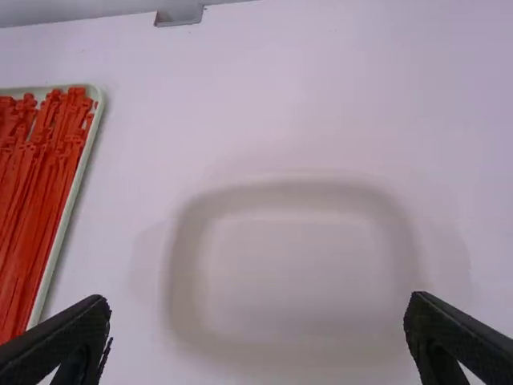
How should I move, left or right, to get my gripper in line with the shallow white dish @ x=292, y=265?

right

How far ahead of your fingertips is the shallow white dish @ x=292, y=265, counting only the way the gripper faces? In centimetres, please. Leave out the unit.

13.7

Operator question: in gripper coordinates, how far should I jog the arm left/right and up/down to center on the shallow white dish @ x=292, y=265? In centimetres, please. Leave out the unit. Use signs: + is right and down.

2.8, 9.1

